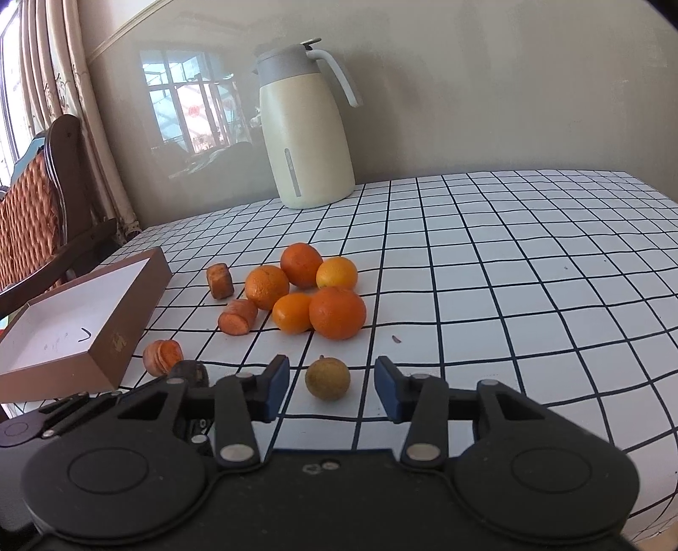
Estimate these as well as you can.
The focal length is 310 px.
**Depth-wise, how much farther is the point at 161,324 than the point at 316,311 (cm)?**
8

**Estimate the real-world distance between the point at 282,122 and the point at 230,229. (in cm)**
20

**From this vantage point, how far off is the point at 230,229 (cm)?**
51

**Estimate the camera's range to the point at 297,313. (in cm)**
23

